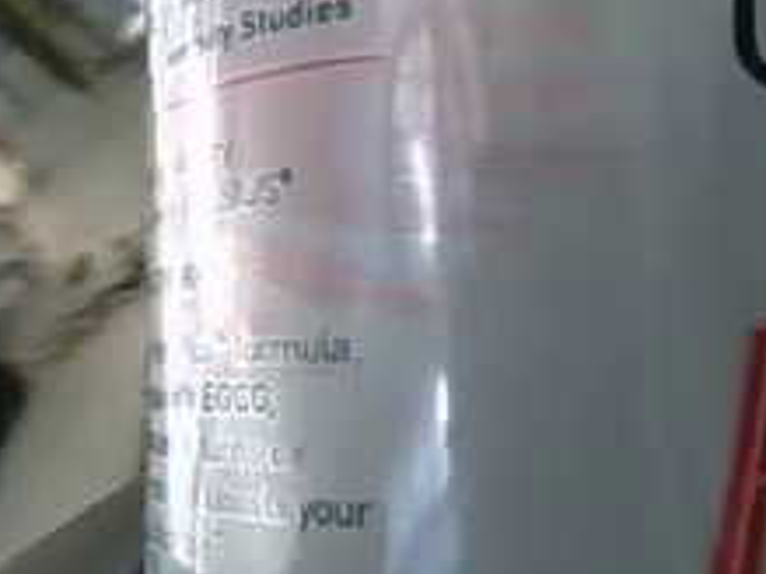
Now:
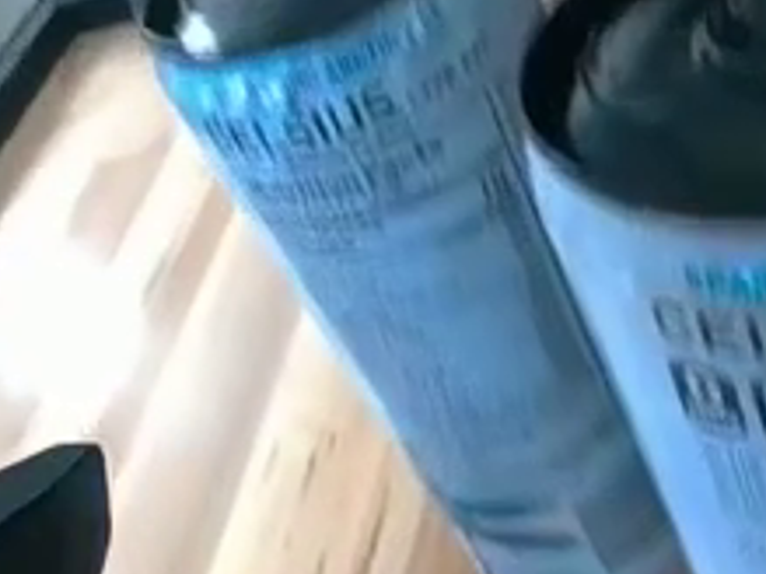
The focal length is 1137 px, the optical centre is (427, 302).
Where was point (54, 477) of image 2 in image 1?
on the gripper
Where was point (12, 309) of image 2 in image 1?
out of view
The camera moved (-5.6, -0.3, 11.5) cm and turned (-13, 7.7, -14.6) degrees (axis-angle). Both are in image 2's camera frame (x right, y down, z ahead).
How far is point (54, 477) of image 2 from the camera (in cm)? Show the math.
Match in image 1: it moves with the camera, so can't triangulate
Depth by eye: about 9.5 cm
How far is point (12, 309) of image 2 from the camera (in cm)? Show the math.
Match in image 1: out of view, so can't triangulate
Depth by eye: about 41.0 cm
